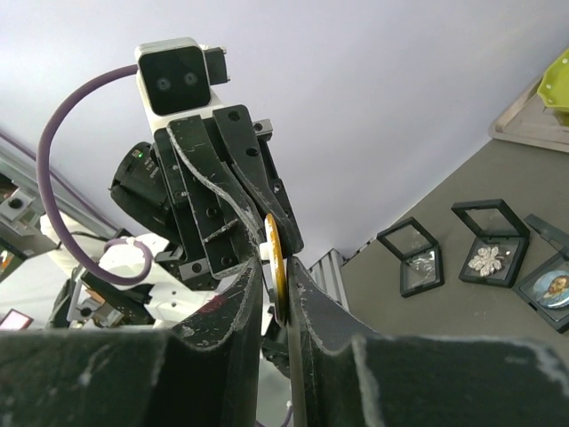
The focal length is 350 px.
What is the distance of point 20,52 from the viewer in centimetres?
59.5

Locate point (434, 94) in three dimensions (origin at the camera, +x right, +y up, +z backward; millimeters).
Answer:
(276, 224, -636)

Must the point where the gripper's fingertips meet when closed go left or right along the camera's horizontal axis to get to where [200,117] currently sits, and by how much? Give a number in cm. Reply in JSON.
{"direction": "left", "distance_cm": 4.8}

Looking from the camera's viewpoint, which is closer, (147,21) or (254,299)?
(254,299)

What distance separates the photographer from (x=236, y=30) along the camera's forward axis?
58.3cm

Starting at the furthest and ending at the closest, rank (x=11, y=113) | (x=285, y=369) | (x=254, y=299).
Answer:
(x=11, y=113) > (x=285, y=369) > (x=254, y=299)

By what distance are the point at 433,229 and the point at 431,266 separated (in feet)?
0.28

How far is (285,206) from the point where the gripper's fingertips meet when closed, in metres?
0.08

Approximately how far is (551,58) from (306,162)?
1.537 feet

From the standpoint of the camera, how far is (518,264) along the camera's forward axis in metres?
0.42

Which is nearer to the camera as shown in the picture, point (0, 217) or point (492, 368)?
point (492, 368)

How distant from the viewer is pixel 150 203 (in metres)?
0.29

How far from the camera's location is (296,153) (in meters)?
0.69

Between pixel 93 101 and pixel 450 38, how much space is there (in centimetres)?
64.5

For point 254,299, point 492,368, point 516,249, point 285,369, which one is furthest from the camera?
point 285,369

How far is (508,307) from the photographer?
0.40 metres

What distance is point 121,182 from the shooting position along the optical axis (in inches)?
11.15

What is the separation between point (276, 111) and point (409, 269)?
366 mm

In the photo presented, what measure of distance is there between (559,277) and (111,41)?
724 millimetres

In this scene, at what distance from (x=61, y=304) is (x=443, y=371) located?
0.80 m

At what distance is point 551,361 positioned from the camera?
1.35 inches

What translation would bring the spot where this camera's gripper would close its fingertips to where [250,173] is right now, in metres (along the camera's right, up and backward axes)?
(-0.014, 0.042, -0.033)

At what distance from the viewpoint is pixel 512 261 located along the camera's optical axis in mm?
422

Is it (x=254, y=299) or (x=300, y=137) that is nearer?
(x=254, y=299)

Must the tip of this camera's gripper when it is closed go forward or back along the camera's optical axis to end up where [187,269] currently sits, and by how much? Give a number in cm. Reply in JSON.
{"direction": "forward", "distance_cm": 6.6}

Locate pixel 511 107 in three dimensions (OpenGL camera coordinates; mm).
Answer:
(398, 191, -602)

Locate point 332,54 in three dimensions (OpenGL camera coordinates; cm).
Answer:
(8.3, 28.1, -60.3)
